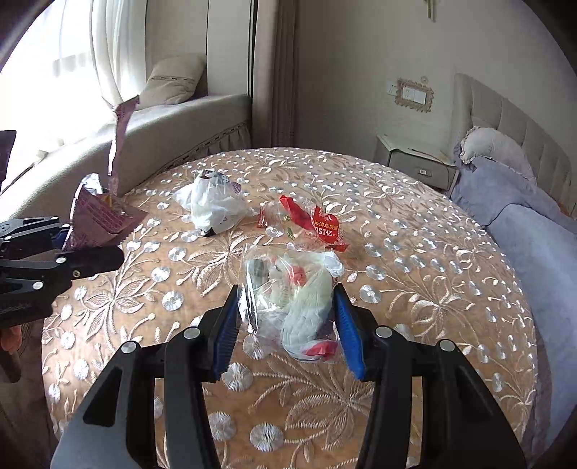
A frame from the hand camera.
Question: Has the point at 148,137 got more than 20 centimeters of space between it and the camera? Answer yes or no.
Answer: yes

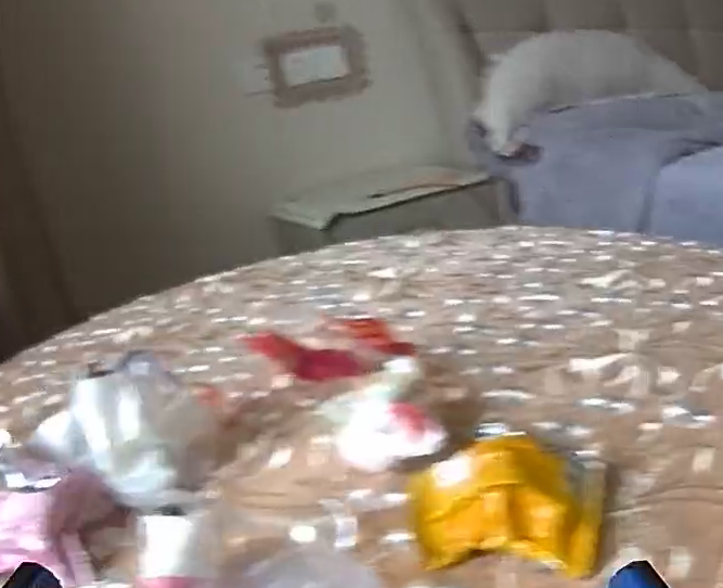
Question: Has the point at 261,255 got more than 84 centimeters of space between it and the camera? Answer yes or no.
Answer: yes

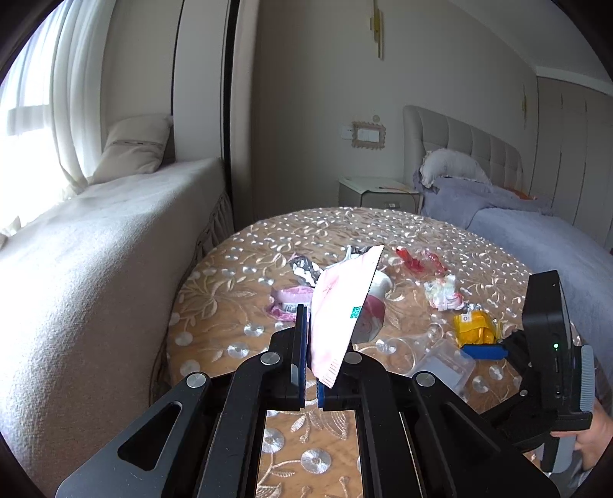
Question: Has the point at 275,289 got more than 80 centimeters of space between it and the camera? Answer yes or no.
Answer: no

